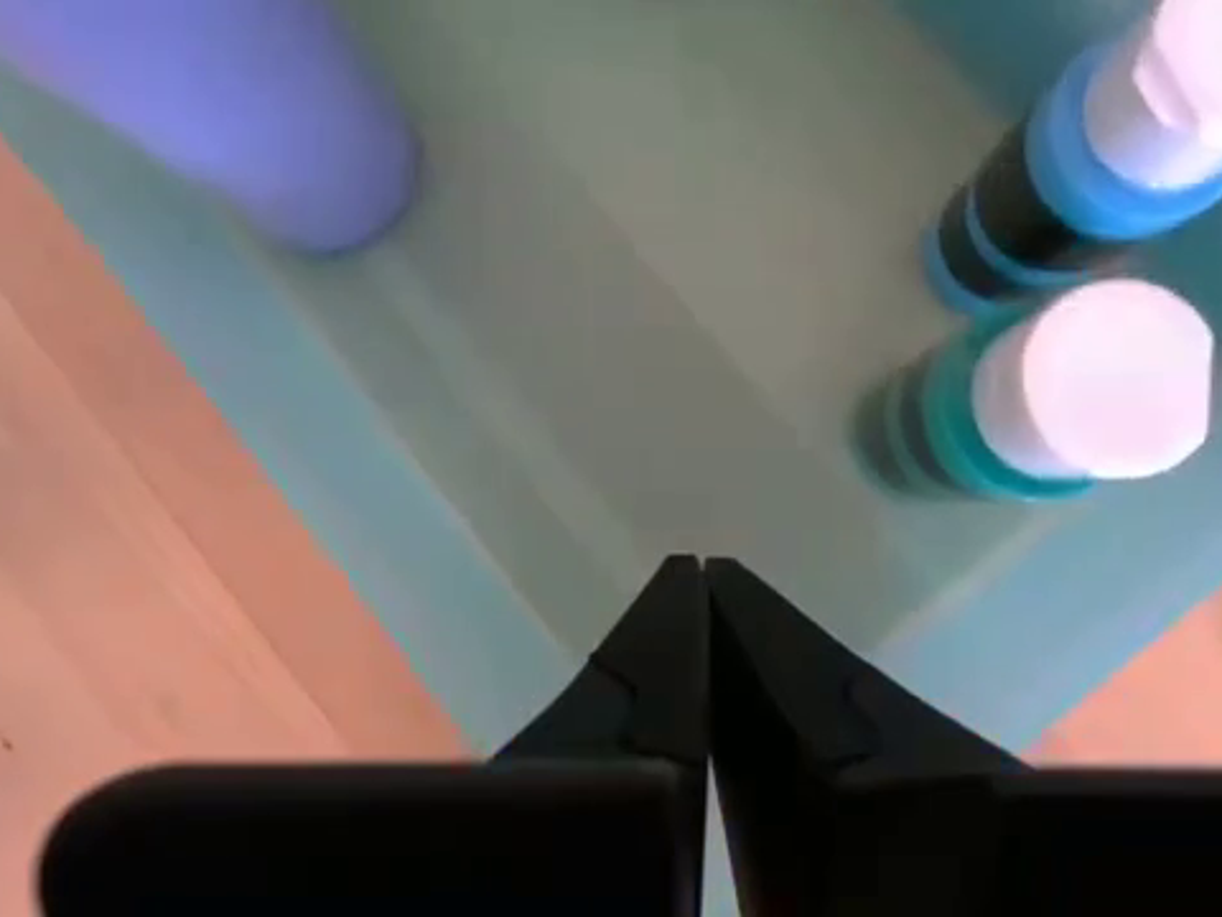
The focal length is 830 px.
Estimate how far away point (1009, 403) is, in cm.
11.8
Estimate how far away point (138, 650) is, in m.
0.22
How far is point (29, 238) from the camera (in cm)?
23.1
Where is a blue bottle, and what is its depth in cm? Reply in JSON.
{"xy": [1174, 100], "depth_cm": 11.6}
